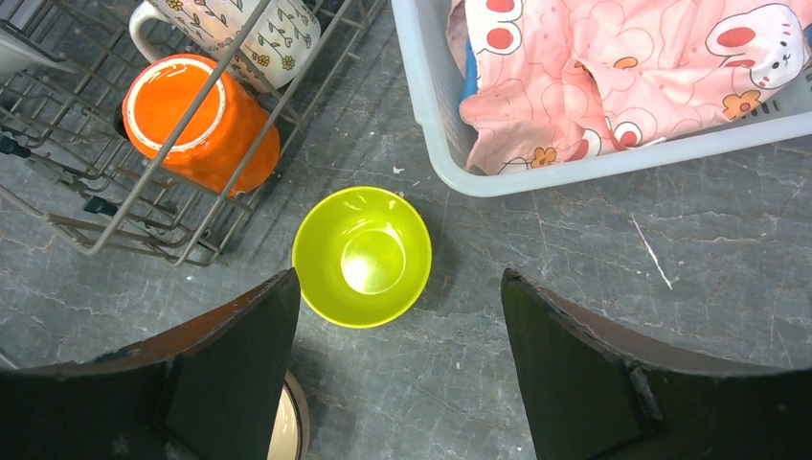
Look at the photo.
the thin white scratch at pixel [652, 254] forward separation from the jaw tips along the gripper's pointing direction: 122mm
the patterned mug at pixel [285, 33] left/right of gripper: left
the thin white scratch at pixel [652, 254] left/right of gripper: right
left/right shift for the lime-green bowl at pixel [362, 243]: 36mm to the left
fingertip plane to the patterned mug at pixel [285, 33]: 249mm
